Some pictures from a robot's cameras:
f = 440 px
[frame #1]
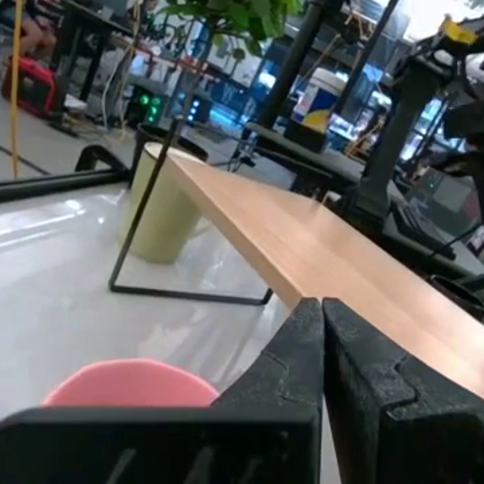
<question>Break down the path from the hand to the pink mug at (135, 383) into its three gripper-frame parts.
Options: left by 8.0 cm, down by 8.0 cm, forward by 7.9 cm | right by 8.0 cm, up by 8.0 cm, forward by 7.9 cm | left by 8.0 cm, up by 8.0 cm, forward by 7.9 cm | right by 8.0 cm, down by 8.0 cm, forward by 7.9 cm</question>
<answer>left by 8.0 cm, down by 8.0 cm, forward by 7.9 cm</answer>
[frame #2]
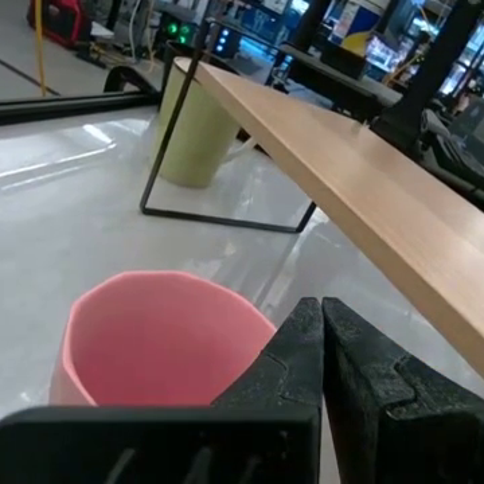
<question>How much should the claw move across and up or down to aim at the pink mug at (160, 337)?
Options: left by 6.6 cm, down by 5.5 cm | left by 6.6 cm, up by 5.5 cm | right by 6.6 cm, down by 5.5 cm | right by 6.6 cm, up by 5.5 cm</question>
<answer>left by 6.6 cm, down by 5.5 cm</answer>
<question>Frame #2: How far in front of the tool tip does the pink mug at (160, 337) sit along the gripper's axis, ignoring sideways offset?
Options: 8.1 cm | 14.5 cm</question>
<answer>8.1 cm</answer>
